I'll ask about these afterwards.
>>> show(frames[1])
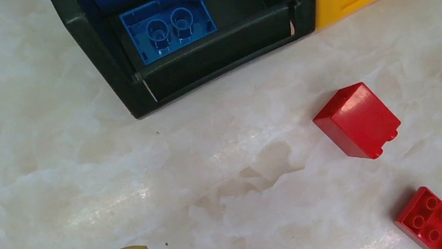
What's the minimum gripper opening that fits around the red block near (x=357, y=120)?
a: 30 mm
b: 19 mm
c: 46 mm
c
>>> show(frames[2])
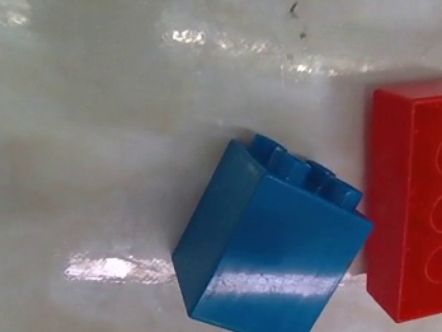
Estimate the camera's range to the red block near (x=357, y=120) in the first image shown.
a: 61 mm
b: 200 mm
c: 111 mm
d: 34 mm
b
